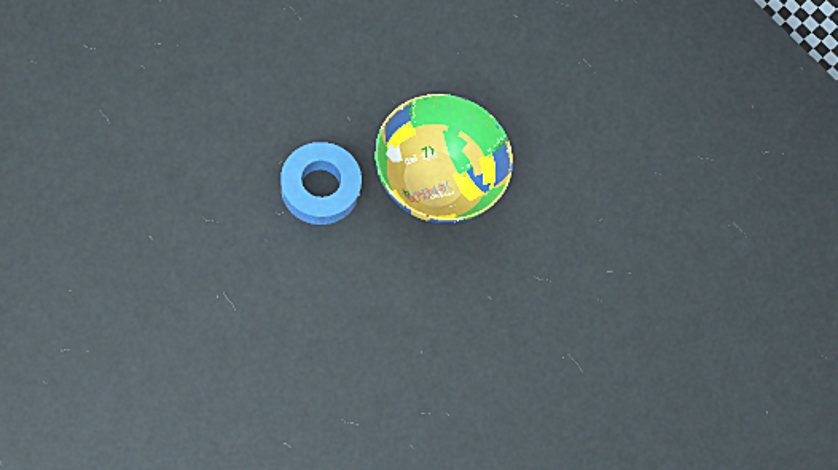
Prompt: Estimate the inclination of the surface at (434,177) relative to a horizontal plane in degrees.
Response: 0°

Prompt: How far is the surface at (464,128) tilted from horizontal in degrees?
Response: 57°

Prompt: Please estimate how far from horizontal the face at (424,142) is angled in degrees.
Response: 43°

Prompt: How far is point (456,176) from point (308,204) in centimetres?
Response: 13 cm

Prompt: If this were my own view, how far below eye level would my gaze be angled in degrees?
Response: 69°

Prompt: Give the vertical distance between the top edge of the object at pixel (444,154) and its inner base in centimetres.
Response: 5 cm

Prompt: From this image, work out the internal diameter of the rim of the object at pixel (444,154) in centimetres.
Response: 10 cm

